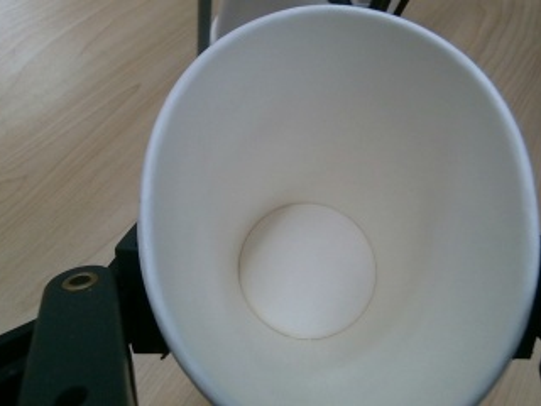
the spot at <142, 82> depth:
0.253 m
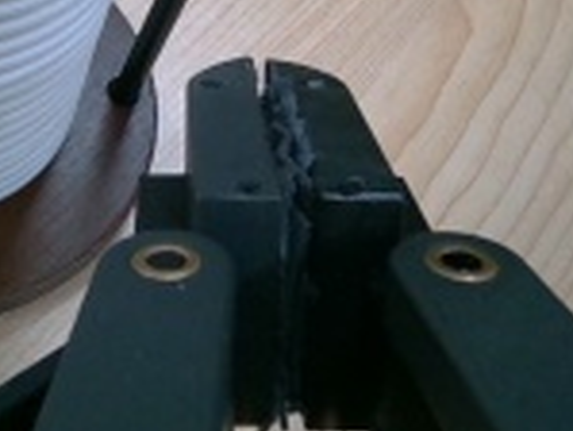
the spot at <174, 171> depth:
0.217 m
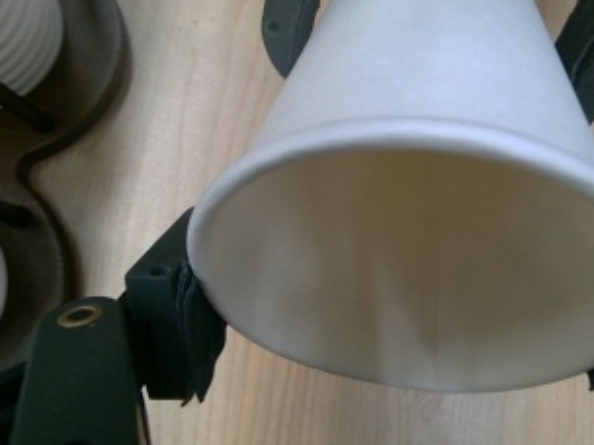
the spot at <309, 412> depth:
0.176 m
